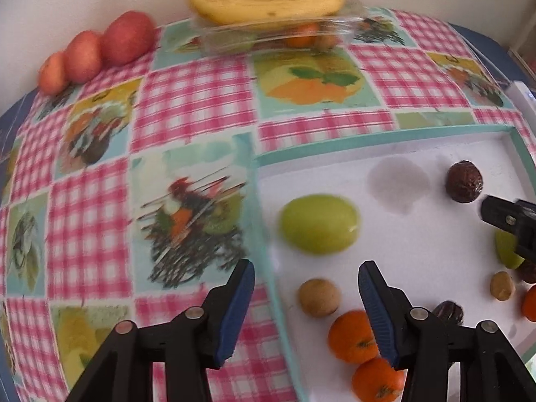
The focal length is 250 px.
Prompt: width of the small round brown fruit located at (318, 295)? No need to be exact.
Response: 1 in

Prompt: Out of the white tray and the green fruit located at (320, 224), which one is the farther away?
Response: The white tray

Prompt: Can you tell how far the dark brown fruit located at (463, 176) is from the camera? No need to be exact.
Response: 7 in

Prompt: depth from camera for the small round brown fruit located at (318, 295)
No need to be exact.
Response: 6 in

